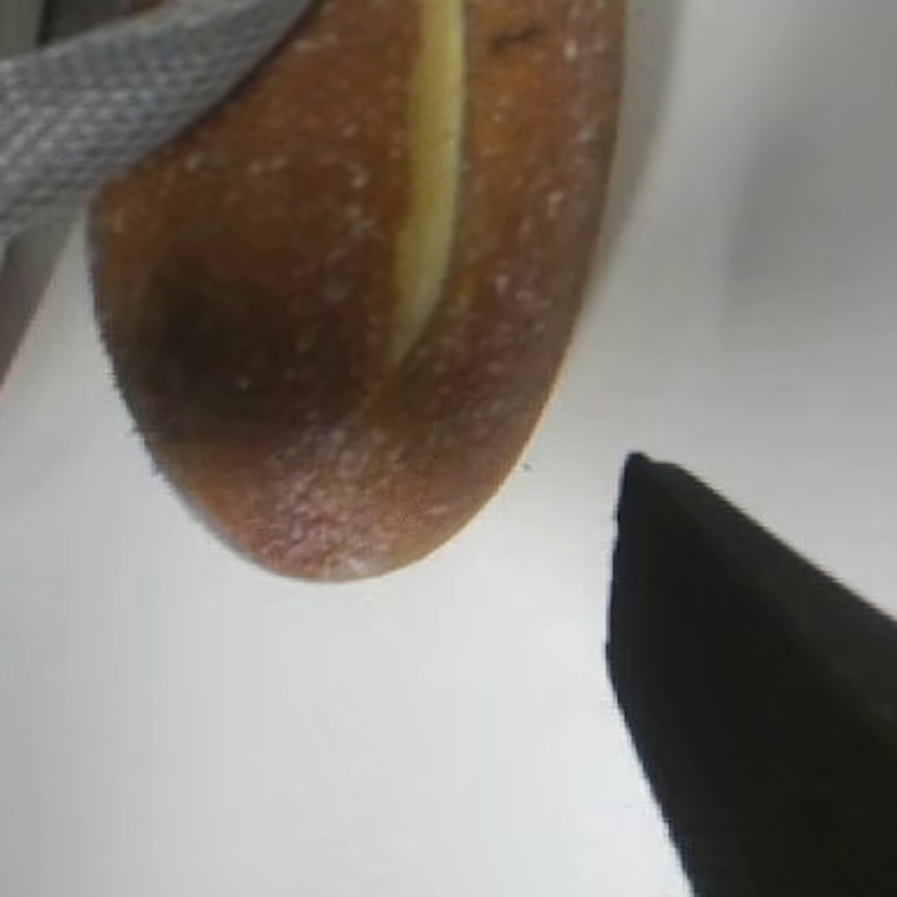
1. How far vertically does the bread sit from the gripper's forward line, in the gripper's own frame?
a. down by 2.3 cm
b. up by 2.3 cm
b
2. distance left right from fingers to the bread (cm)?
right by 0.7 cm
